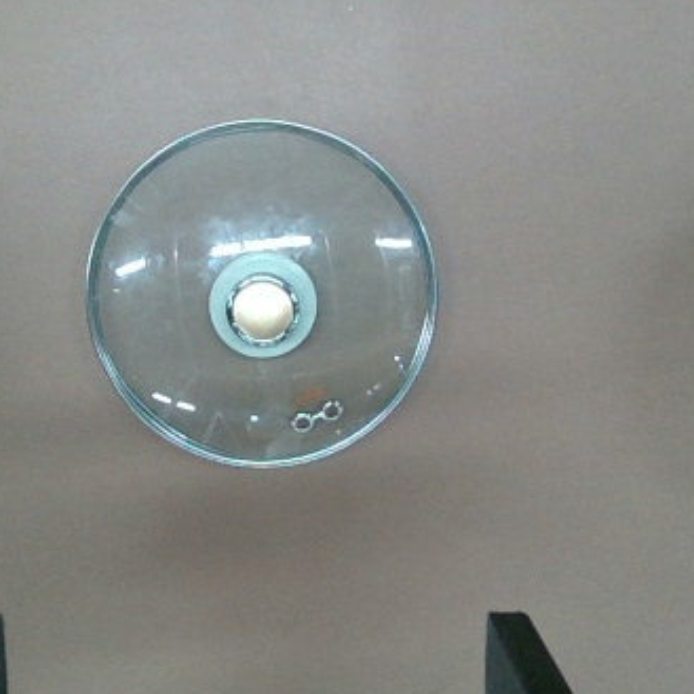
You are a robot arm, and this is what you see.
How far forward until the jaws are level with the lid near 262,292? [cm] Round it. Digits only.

34

